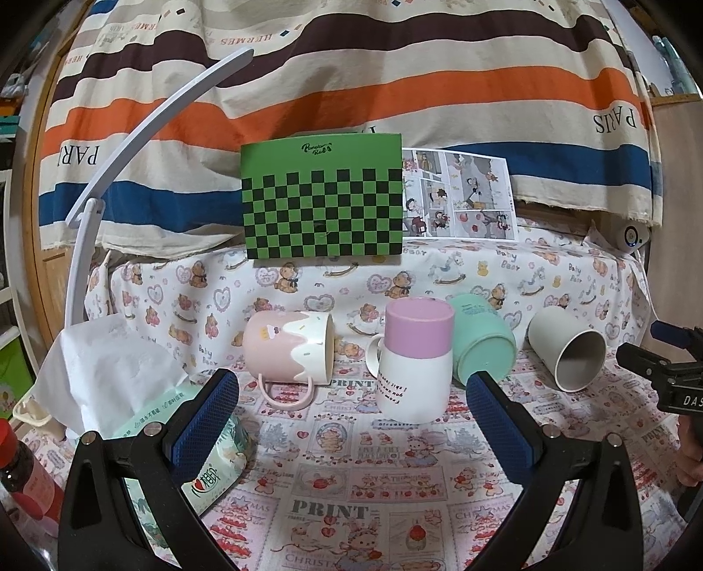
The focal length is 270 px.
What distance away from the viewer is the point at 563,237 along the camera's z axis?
38.5 centimetres

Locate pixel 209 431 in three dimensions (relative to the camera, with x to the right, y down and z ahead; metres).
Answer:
(-0.049, 0.049, 0.076)

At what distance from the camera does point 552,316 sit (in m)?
0.29

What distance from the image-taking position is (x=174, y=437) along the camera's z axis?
6.0 cm

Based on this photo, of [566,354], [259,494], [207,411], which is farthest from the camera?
[566,354]

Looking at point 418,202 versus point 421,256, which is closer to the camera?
point 421,256

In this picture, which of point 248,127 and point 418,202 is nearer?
point 248,127

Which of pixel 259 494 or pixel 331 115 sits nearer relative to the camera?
pixel 259 494

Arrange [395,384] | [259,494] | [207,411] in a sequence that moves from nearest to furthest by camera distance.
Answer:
[207,411] < [259,494] < [395,384]

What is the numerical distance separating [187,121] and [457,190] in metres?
0.42

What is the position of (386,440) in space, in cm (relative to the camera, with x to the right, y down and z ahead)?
(3.2, 13.0, 21.2)

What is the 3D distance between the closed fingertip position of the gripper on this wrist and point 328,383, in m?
0.17

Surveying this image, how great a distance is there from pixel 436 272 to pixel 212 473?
0.991ft

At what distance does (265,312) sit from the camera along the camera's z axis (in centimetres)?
29.6

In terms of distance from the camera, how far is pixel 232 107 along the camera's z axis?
0.29 m

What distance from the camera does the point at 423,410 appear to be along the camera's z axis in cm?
22.7

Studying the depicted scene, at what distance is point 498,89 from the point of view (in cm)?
31.3

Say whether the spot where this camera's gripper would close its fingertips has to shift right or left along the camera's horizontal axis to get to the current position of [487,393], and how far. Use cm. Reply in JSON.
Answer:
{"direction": "right", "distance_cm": 5.2}

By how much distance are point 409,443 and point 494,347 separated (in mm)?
128

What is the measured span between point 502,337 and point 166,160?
0.47m

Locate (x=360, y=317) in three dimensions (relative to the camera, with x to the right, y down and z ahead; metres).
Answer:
(0.013, 0.030, 0.330)

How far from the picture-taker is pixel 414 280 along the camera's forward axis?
313 mm

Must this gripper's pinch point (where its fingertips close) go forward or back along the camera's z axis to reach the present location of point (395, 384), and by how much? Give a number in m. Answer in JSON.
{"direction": "forward", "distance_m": 0.099}

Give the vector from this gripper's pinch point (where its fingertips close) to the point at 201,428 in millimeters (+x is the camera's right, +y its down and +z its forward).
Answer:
(-49, 10, -59)

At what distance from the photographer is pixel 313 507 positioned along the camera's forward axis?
145 millimetres

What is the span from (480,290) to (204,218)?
0.38 meters

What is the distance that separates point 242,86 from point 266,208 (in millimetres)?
208
